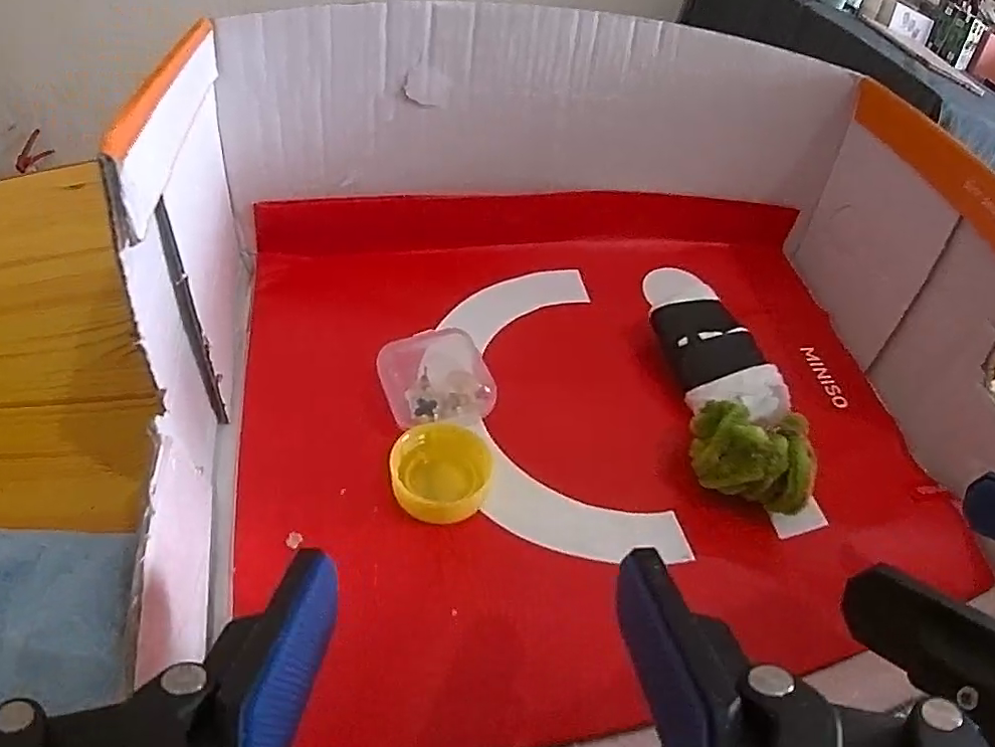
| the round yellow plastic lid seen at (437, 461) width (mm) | 30 |
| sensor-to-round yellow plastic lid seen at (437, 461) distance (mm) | 183 |
